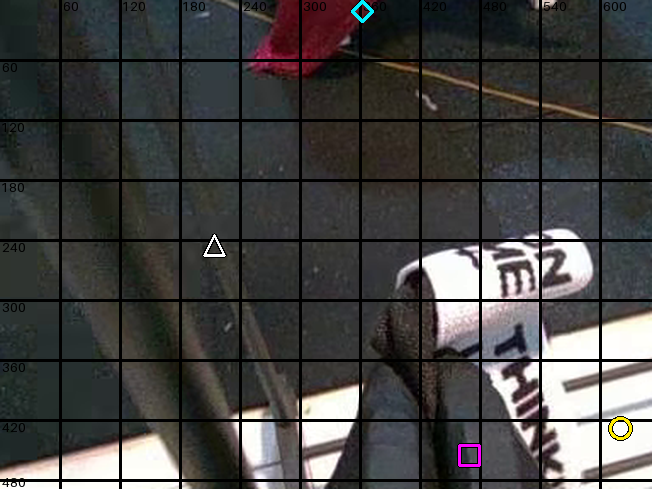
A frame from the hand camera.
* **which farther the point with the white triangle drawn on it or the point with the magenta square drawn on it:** point with the white triangle drawn on it
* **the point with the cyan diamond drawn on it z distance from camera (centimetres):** 120.6
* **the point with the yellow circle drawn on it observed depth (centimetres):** 81.3
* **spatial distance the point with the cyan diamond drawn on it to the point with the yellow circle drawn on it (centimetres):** 79.7
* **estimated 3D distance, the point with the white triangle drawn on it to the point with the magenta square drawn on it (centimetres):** 49.6
